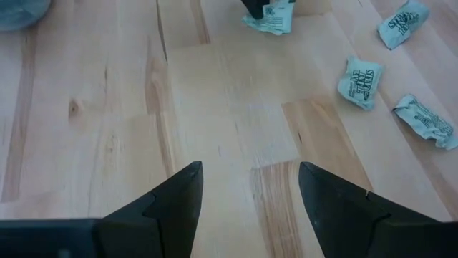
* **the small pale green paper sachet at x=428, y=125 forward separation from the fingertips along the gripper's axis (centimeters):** 7.3
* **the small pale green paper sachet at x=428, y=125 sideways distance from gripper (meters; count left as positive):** -0.143
